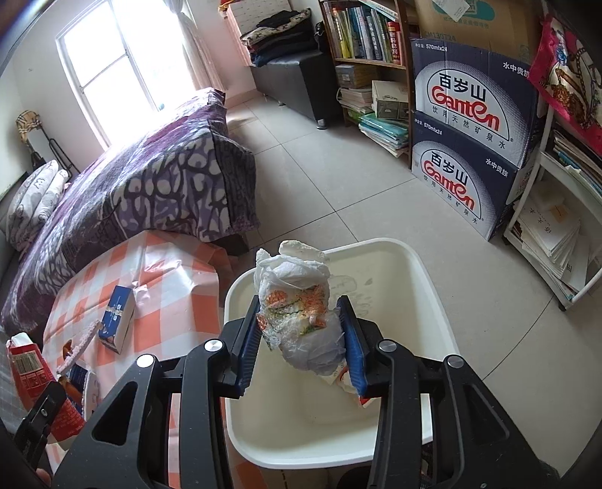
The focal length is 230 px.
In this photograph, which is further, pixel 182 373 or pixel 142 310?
pixel 142 310

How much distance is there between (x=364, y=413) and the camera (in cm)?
32.3

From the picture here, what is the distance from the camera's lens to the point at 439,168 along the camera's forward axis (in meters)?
0.557

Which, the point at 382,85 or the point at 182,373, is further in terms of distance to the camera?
the point at 382,85

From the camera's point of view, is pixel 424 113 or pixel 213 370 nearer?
pixel 213 370

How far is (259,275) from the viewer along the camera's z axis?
111 millimetres

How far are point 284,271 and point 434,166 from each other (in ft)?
2.190

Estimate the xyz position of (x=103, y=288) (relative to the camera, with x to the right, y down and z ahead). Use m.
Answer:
(-0.383, 0.082, 0.323)

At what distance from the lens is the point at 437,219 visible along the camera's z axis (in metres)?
0.572

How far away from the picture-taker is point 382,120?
696 mm

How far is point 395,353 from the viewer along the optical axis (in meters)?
0.071

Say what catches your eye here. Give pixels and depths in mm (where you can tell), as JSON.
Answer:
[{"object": "wadded plastic bag", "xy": [298, 315], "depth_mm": 94}, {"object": "bin", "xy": [414, 271], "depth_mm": 231}, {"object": "carton", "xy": [30, 372]}]

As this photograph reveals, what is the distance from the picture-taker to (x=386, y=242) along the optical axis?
0.252 meters

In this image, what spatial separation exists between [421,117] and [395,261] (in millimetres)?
511

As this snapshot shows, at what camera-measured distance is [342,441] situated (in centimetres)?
19.5

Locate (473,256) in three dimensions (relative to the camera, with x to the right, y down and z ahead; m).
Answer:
(0.437, 0.028, 0.473)

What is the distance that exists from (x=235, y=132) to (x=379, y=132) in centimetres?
104.6

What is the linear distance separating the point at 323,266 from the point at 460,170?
58.7cm
